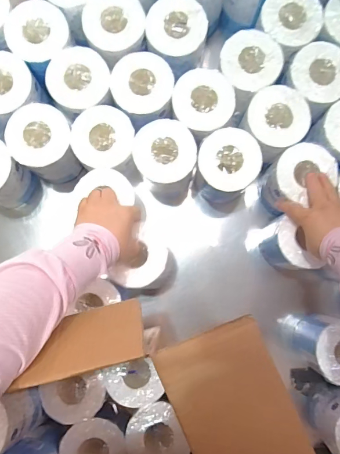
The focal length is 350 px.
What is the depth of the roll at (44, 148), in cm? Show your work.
Opposite edges: (29, 103), (54, 184)
Actual span ≈ 14.6 cm
Apparent span = √((54 − 29)² + (184 − 103)²) = 85 px
Distance = focal length × actual span / apparent span = 350 × 14.6 / 85 = 60.1 cm
